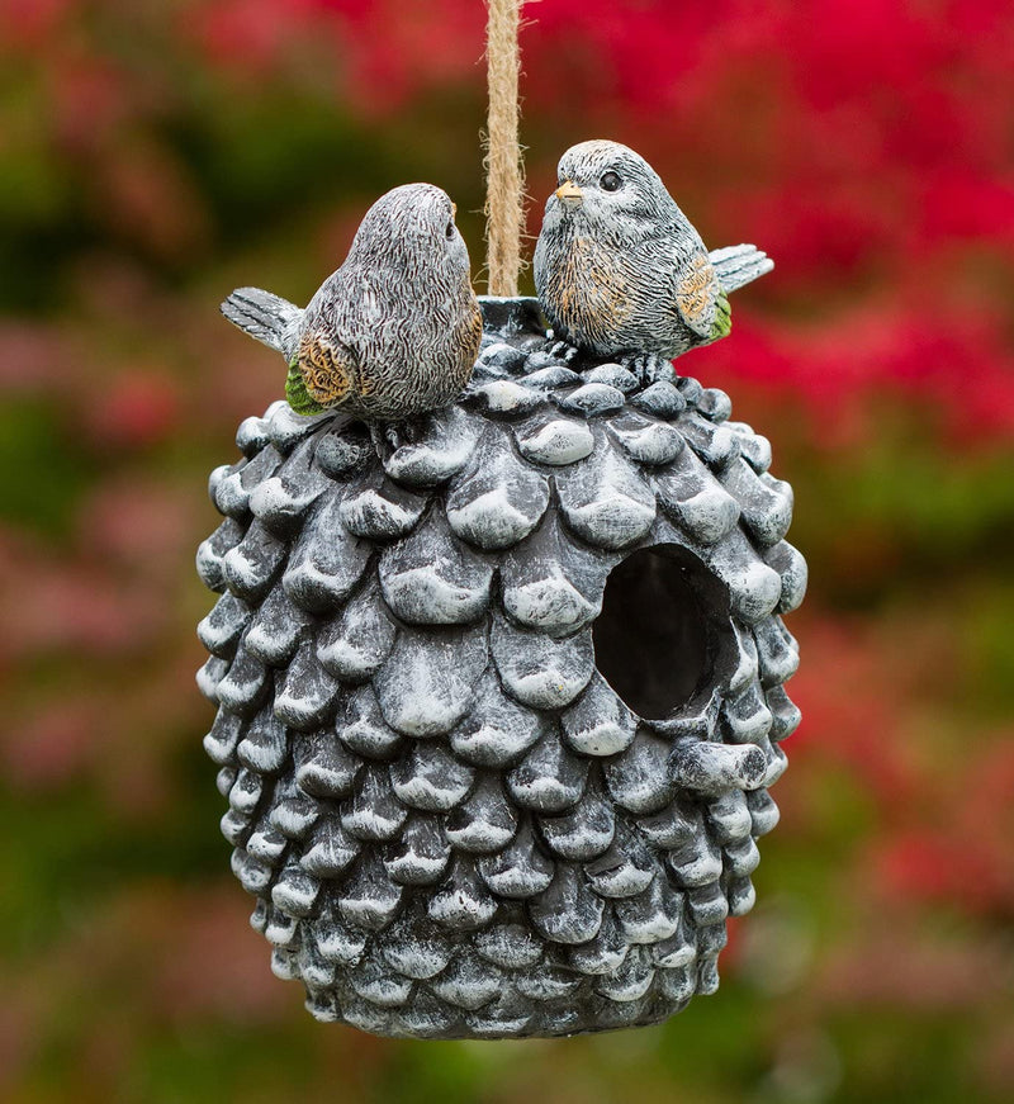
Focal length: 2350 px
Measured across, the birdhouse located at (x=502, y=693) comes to 155mm.
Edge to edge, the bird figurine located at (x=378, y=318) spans 44mm.
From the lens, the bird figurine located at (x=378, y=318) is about 597mm away.
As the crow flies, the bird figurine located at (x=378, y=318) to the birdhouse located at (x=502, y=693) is 101mm.
